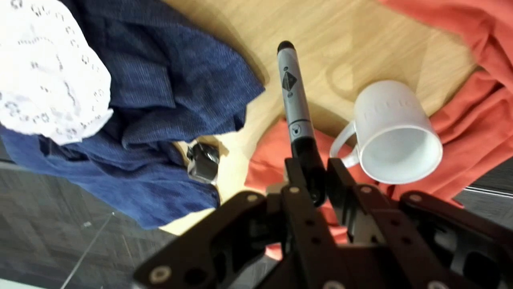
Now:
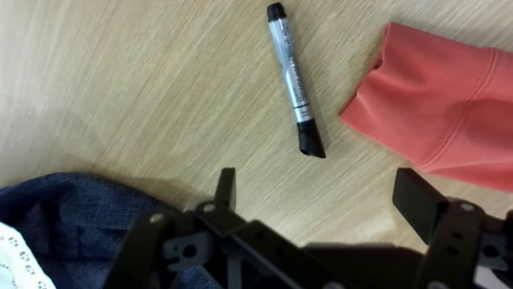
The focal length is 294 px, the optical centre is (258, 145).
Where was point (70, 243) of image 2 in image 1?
[99, 33]
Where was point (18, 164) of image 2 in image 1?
out of view
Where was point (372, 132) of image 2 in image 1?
out of view
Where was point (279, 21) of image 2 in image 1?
out of view
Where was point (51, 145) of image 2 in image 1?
out of view
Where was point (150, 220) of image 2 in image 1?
on the gripper
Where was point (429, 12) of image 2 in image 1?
out of view
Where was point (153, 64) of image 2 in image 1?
out of view
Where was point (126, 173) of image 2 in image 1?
out of view
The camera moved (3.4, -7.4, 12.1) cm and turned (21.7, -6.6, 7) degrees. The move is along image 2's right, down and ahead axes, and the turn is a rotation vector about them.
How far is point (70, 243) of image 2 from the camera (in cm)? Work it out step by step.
Match in image 1: (99, 33)
Lens distortion: small
Corrected for the turn = (99, 33) rotated by (-21.7, 6.6, -7) degrees = (143, 168)
Shift in y = 168 - 243 = -75 px
Pixels from centre = 168 - 145 = 23 px
Depth = (focal length * move down - pixels from centre * move ahead) / shift = (294 * (-7.4) - 23 * 12.1) / (-75) = (-2175.6 - 278.3) / (-75) = -2453.9 / (-75) = 32.7 cm
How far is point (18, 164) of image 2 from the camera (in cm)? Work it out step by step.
Match in image 1: out of view, so can't triangulate
Depth: about 36.7 cm
